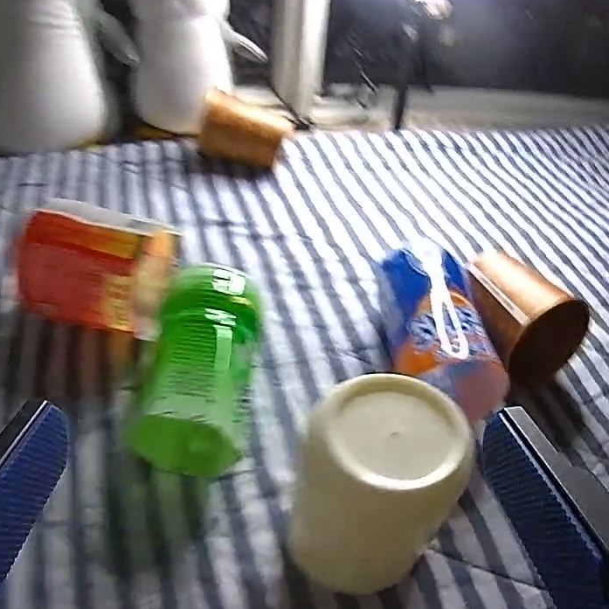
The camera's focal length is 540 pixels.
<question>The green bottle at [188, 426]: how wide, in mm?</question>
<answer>52 mm.</answer>
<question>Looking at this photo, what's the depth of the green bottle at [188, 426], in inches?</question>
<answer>9.8 in.</answer>
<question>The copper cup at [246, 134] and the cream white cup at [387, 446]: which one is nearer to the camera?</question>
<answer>The cream white cup.</answer>
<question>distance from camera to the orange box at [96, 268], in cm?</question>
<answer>31.9 cm.</answer>
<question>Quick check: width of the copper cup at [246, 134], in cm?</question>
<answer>5.9 cm.</answer>
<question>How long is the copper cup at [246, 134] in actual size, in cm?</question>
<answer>8.3 cm.</answer>
